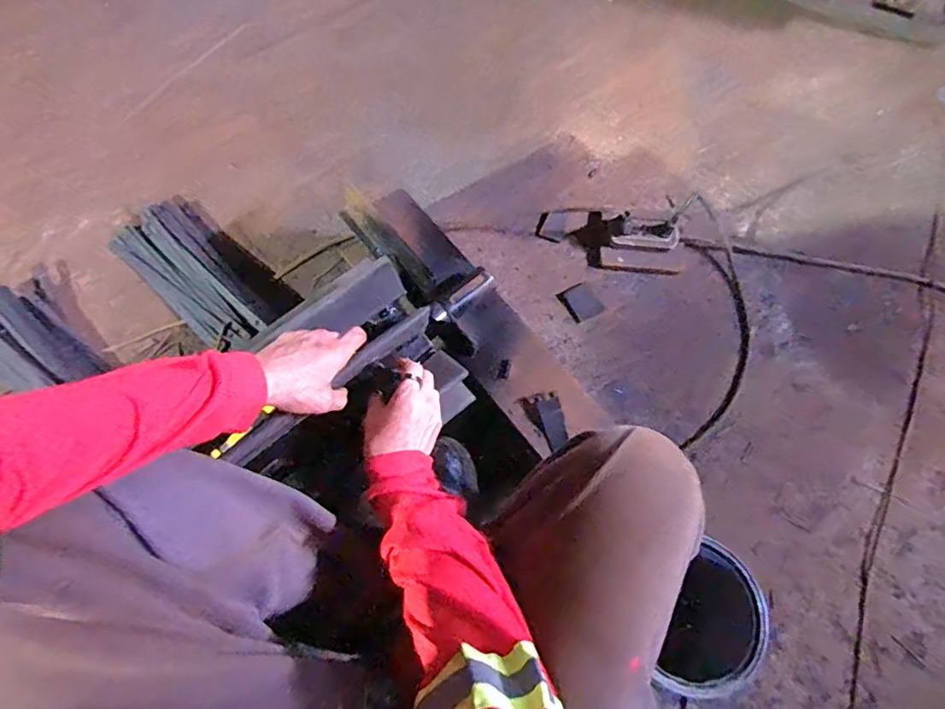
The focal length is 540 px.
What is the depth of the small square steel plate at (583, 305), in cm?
96.8
